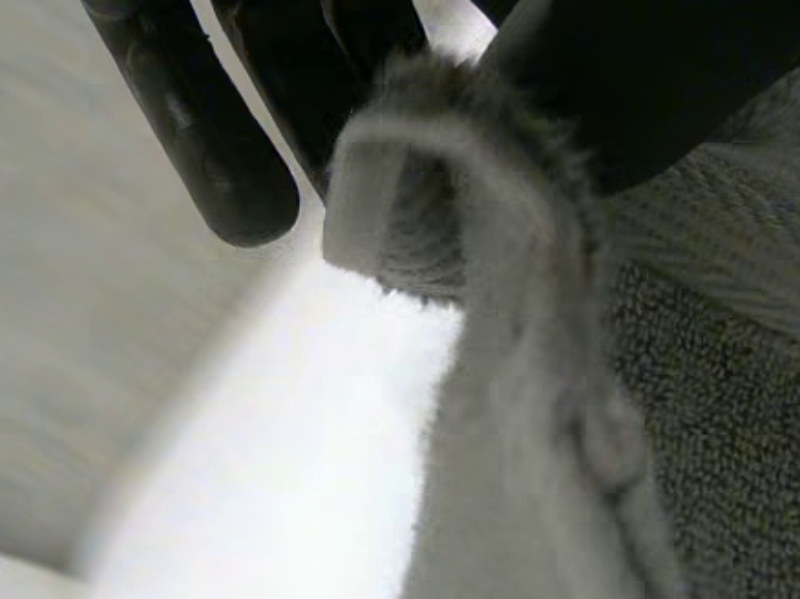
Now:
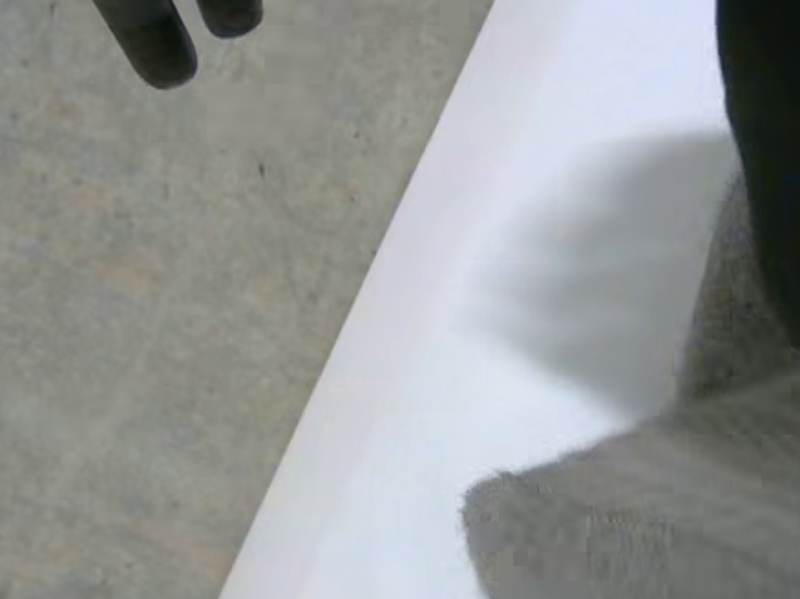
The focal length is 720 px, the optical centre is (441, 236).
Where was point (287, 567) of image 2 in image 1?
[196, 467]
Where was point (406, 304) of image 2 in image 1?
[332, 268]
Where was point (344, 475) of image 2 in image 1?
[261, 399]
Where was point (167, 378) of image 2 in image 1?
[98, 295]
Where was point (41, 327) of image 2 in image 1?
out of view
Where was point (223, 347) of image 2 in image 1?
[154, 276]
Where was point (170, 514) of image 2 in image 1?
[79, 414]
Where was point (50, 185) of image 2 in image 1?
[24, 105]
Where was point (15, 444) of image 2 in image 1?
out of view
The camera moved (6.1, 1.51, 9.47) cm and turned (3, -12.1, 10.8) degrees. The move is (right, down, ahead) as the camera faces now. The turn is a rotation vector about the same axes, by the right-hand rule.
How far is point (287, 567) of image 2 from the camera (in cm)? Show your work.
Same point in image 1: (196, 467)
Lens distortion: small
Without the rotation = (196, 467) rotated by (-3, 12.1, -10.8) degrees = (402, 526)
Disparity in x = 402 - 287 = 115 px
Pixels from centre = 402 - 441 = -39 px
Depth = (focal length * move right - pixels from centre * move ahead) / disparity = (720 * 6.1 - (-39) * 9.47) / 115 = (4392 - (-369.33)) / 115 = 4761.33 / 115 = 41.4 cm
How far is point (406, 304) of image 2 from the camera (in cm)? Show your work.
Same point in image 1: (332, 268)
Lens distortion: small
Without the rotation = (332, 268) rotated by (-3, 12.1, -10.8) degrees = (495, 311)
Disparity in x = 495 - 406 = 89 px
Pixels from centre = 495 - 441 = 54 px
Depth = (focal length * move right - pixels from centre * move ahead) / disparity = (720 * 6.1 - 54 * 9.47) / 89 = (4392 - 511.38) / 89 = 3880.62 / 89 = 43.6 cm
